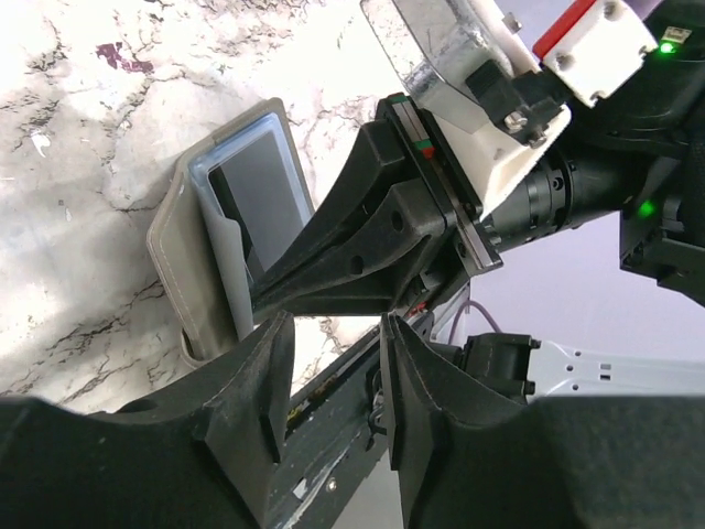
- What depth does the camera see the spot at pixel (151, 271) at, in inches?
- 7.8 in from the camera.
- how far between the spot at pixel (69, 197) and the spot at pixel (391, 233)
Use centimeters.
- roughly 12.3 cm
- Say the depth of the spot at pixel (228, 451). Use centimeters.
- It's roughly 7.4 cm from the lens.
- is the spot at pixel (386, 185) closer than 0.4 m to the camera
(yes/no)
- yes
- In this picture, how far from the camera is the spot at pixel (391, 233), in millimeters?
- Roughly 160 mm from the viewpoint.
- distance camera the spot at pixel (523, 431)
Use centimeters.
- Depth: 3.5 cm.
